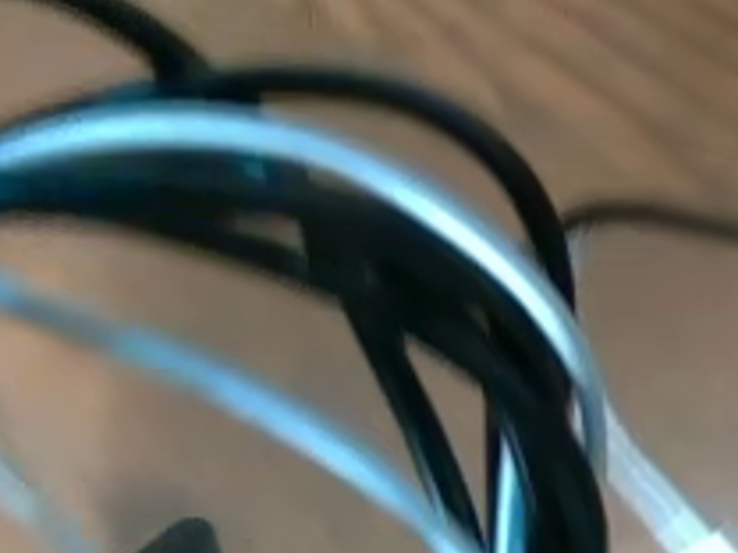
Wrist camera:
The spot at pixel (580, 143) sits 0.361 m from the camera.
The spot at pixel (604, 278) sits 0.344 m from the camera.
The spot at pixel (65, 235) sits 0.583 m from the camera.
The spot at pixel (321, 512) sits 0.413 m from the camera.
